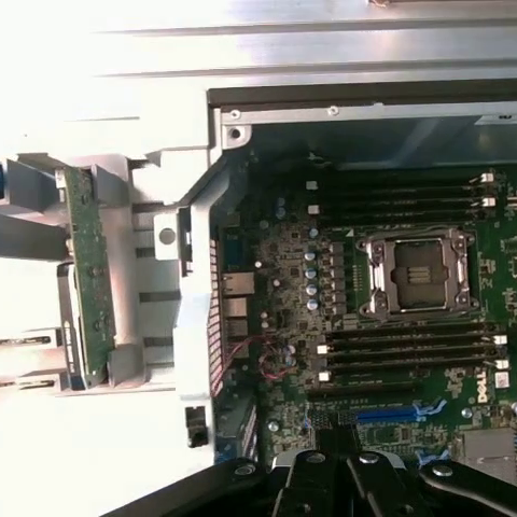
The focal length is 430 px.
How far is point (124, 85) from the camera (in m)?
0.385
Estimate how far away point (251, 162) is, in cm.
31.0
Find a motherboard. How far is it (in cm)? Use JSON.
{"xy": [293, 269], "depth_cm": 36.0}
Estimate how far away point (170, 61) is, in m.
0.387
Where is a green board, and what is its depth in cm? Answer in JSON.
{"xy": [89, 269], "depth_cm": 31.2}
